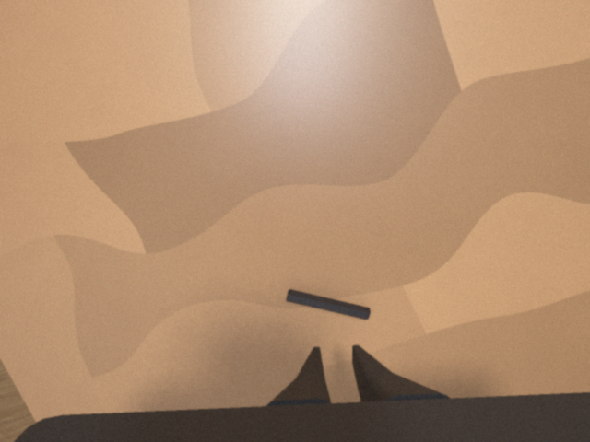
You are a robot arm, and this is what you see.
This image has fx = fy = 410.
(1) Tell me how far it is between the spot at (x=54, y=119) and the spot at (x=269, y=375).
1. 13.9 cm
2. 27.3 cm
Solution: 1
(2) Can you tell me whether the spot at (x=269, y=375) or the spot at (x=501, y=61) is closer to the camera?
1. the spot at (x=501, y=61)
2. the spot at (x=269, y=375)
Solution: 1
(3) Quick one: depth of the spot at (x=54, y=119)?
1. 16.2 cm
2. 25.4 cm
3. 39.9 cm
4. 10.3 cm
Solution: 1
